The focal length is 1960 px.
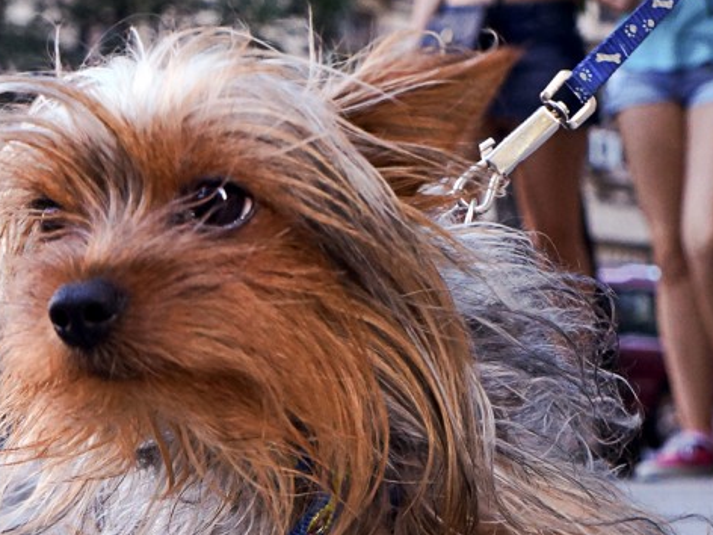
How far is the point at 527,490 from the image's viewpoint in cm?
265

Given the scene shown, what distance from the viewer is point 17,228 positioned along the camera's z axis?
260 cm

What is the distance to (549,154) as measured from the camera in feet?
19.2

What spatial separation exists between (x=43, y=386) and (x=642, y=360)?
1707cm

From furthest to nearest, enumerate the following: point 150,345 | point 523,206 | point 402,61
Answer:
1. point 523,206
2. point 402,61
3. point 150,345

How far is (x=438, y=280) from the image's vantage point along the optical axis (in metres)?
2.49

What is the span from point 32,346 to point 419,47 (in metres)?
0.79

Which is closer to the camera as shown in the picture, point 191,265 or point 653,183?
point 191,265

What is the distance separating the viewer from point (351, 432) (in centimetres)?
240

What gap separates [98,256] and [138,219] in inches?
3.3

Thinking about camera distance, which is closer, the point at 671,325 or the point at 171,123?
the point at 171,123

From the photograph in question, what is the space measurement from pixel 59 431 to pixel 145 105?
1.38ft

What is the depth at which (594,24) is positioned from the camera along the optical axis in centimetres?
3571

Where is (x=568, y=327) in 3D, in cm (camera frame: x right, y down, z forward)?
(32, 9, 293)

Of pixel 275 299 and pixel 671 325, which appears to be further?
pixel 671 325

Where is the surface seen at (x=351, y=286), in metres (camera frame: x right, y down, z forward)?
(-0.01, 0.02, 2.43)

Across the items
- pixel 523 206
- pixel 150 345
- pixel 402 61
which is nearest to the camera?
pixel 150 345

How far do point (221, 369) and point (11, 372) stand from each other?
0.34 meters

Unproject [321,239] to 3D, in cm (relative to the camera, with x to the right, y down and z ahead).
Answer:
(-4, -3, 242)

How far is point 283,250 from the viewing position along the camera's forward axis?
2.37 meters

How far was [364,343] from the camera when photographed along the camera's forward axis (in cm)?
241

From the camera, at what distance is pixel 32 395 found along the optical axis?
2.47 meters

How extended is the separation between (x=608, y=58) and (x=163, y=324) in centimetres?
106
